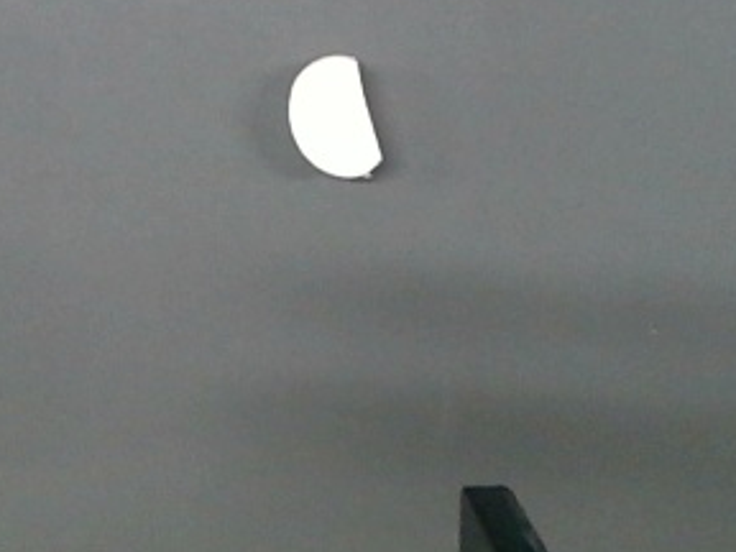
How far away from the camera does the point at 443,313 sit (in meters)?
0.57

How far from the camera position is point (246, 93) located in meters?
0.53

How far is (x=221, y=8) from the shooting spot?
1.704 feet

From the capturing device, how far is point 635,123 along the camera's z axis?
0.55 m

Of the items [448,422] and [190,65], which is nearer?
[190,65]

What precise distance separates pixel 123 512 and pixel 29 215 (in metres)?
0.19

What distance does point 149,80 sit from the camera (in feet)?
1.73

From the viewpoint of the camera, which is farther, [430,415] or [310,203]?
[430,415]

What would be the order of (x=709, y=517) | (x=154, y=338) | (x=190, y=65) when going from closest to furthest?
1. (x=190, y=65)
2. (x=154, y=338)
3. (x=709, y=517)

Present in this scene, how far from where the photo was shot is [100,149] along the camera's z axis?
0.54 metres

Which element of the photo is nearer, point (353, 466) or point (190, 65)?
point (190, 65)

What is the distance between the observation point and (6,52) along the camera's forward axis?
0.52 meters

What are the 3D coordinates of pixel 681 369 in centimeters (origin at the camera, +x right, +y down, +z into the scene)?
(17.3, 5.0, 58.8)

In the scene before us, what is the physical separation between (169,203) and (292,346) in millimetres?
108

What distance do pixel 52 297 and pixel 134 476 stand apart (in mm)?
118

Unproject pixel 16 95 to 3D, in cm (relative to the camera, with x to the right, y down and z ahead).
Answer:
(-19.5, -10.0, 52.5)

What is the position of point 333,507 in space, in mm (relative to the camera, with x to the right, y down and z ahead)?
(-22, 135, 600)

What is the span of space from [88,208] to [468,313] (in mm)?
222

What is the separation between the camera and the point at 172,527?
599 mm

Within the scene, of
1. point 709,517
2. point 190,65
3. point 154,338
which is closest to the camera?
point 190,65

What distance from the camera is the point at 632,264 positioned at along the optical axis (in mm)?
570

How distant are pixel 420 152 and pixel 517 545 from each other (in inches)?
16.66

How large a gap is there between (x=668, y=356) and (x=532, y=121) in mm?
155
